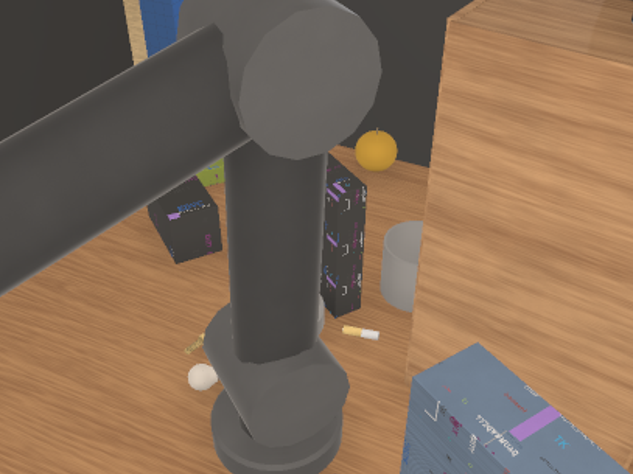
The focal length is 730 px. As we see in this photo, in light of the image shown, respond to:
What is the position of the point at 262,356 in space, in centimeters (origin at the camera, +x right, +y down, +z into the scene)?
(-4.8, 10.6, 64.1)

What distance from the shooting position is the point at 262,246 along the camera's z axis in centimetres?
56.8

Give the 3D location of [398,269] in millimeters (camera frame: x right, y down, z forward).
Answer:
(100, 40, 886)

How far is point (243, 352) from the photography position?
649mm

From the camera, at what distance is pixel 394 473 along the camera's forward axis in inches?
28.64

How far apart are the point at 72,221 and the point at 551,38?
36.0 cm

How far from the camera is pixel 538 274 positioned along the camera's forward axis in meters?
0.634

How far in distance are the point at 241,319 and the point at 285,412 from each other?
0.101 meters

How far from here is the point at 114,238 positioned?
1037mm

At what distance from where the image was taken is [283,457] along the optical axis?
2.300 ft

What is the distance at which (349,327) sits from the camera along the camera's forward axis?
880 mm

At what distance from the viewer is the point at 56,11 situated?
116.3 cm

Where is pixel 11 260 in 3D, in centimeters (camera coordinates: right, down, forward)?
(-18.1, 1.4, 43.2)

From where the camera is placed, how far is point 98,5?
4.082 ft
